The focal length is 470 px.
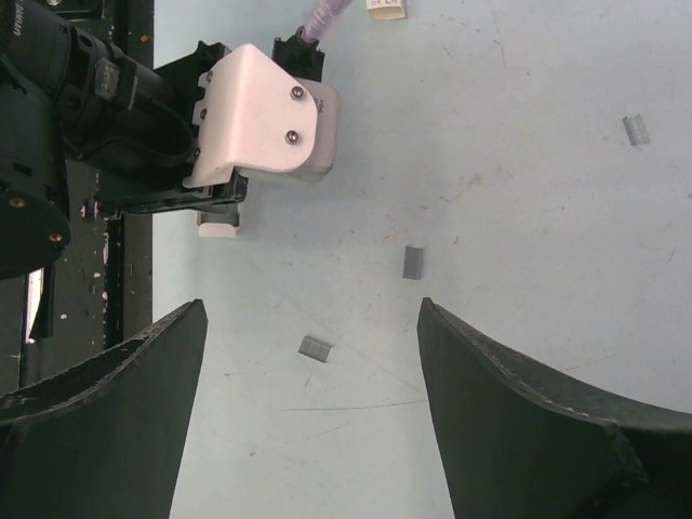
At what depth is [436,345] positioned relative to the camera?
13.0 centimetres

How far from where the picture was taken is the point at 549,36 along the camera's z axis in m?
0.439

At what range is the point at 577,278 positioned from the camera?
0.390 metres

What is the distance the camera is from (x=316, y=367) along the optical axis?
0.352m

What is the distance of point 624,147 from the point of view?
42.1 centimetres

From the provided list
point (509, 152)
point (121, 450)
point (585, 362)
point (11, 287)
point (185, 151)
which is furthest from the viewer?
point (509, 152)

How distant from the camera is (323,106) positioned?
0.655ft

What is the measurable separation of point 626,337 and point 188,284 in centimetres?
34.9

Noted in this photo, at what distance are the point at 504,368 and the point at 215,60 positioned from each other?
20.7 cm

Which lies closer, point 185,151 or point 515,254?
point 185,151

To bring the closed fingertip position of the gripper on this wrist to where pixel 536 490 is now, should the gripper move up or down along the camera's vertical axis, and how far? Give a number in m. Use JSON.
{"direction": "down", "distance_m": 0.019}

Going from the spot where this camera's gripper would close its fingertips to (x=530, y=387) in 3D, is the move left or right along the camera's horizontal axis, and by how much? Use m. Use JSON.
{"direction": "right", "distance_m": 0.044}

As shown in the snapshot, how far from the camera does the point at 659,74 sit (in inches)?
17.41

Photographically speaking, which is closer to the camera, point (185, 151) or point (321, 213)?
point (185, 151)

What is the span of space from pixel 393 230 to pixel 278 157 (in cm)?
20.4

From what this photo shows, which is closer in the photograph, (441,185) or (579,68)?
(441,185)

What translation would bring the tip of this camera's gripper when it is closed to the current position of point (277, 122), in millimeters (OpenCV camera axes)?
(-17, -73, 40)

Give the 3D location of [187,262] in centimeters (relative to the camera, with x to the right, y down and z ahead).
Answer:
(-12.4, 0.2, 35.7)

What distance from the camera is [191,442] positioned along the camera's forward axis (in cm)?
33.0

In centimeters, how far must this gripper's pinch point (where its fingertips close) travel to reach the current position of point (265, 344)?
21.4

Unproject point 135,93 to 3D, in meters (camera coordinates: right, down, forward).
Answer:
(-0.095, -0.075, 0.203)

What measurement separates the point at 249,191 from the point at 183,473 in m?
0.217

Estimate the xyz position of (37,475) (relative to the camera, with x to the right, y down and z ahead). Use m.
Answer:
(-0.039, 0.027, 0.056)

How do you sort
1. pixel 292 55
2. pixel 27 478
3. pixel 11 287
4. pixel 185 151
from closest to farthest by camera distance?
pixel 27 478, pixel 292 55, pixel 185 151, pixel 11 287

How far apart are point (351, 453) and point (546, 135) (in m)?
0.311

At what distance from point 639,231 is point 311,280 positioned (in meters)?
0.279

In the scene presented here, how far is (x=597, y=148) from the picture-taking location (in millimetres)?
418
